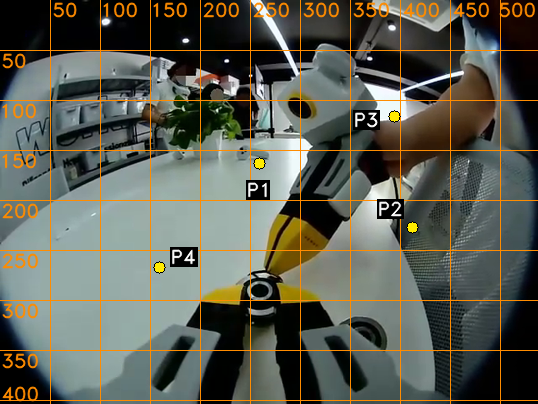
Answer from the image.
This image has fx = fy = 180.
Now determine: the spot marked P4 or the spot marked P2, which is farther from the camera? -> I'd go with the spot marked P2.
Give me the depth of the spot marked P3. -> About 397.6 centimeters from the camera.
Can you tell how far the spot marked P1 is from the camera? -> Its depth is about 62.0 centimeters.
